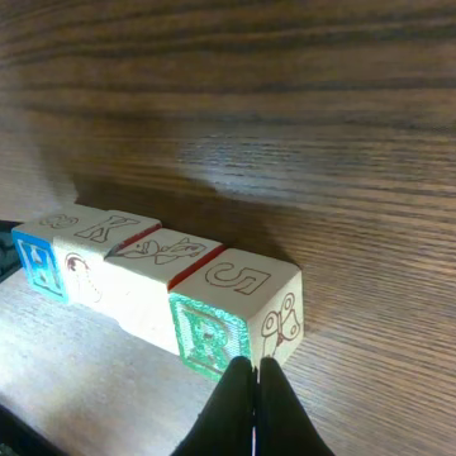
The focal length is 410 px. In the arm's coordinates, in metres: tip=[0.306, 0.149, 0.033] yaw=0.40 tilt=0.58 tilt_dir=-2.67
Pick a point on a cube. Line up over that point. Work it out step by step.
Cube: at (34, 233)
Spot straight below the gripper: (329, 286)
Error right in the picture ≈ -0.112 m
Error up in the picture ≈ -0.003 m
Picture right, in the arm's axes = (cos(yaw), sin(yaw)) = (cos(0.40), sin(0.40)) = (0.921, 0.389)
Picture up, in the arm's axes = (-sin(yaw), cos(yaw)) = (-0.389, 0.921)
Move = error right × picture right + error up × picture up = -0.112 × (0.921, 0.389) + (-0.003) × (-0.389, 0.921) = (-0.102, -0.046) m
New position = tip + move = (0.306, 0.149) + (-0.102, -0.046) = (0.204, 0.103) m
Distance to move = √((-0.102)² + (-0.046)²) = 0.112 m
Lined up before the move (within 0.02 m)? 0.112 ≥ 0.02, so no
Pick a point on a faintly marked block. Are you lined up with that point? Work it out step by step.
Faintly marked block: at (237, 303)
Spot straight below the gripper: (329, 286)
Error right in the picture ≈ -0.016 m
Error up in the picture ≈ 0.003 m
Picture right, in the arm's axes = (cos(yaw), sin(yaw)) = (cos(0.40), sin(0.40)) = (0.921, 0.389)
Picture up, in the arm's axes = (-sin(yaw), cos(yaw)) = (-0.389, 0.921)
Move = error right × picture right + error up × picture up = -0.016 × (0.921, 0.389) + 0.003 × (-0.389, 0.921) = (-0.016, -0.003) m
New position = tip + move = (0.306, 0.149) + (-0.016, -0.003) = (0.290, 0.146) m
Distance to move = √((-0.016)² + (-0.003)²) = 0.016 m
Lined up (within 0.02 m)? 0.016 < 0.02, so yes
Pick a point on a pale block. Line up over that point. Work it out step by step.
Pale block: at (113, 229)
Spot straight below the gripper: (329, 286)
Error right in the picture ≈ -0.081 m
Error up in the picture ≈ 0.003 m
Picture right, in the arm's axes = (cos(yaw), sin(yaw)) = (cos(0.40), sin(0.40)) = (0.921, 0.389)
Picture up, in the arm's axes = (-sin(yaw), cos(yaw)) = (-0.389, 0.921)
Move = error right × picture right + error up × picture up = -0.081 × (0.921, 0.389) + 0.003 × (-0.389, 0.921) = (-0.076, -0.029) m
New position = tip + move = (0.306, 0.149) + (-0.076, -0.029) = (0.230, 0.120) m
Distance to move = √((-0.076)² + (-0.029)²) = 0.081 m
Lined up before the move (within 0.02 m)? 0.081 ≥ 0.02, so no
